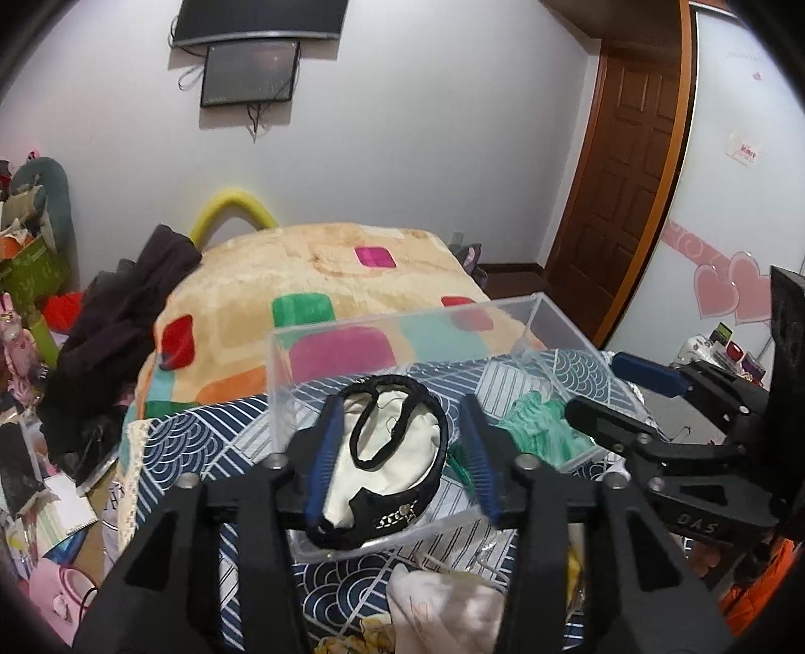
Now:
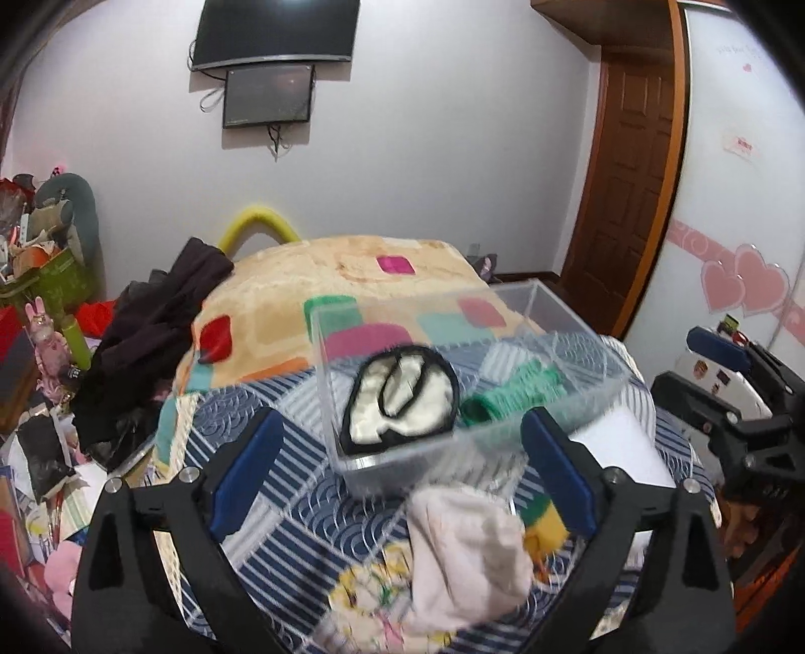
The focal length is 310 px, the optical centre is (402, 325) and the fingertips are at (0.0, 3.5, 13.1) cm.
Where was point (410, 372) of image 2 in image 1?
[389, 411]
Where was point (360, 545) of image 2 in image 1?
[335, 609]
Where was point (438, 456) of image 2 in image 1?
[420, 530]
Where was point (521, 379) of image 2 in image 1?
[519, 414]
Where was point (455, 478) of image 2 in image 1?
[441, 539]
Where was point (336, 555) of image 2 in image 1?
[308, 621]
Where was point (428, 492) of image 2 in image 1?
[411, 579]
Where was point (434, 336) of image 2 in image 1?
[418, 346]
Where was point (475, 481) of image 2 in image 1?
[464, 543]
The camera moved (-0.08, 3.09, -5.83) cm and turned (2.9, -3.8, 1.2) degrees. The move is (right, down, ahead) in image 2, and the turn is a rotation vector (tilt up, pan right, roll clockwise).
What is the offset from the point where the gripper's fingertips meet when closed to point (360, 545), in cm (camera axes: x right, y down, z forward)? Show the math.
Match in image 1: (335, 609)
Lens distortion: too large to triangulate
Estimated depth ≈ 18.1 cm
Right of the camera ≈ -3.0 cm
Down from the camera ≈ 15.9 cm
From the fingertips = (right, down, depth) - fingertips = (-3.0, 15.9, 18.1) - (0.0, 3.5, 13.1) = (-3.0, 12.4, 5.0) cm
Between the fingers? no
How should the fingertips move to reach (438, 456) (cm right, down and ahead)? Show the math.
Match in image 1: (420, 530)
Lens distortion: too large to triangulate
Estimated depth ≈ 18.5 cm
Right of the camera ≈ 2.3 cm
Down from the camera ≈ 8.4 cm
From the fingertips = (right, down, depth) - fingertips = (2.3, 8.4, 18.5) - (0.0, 3.5, 13.1) = (2.3, 4.9, 5.4) cm
Between the fingers? no
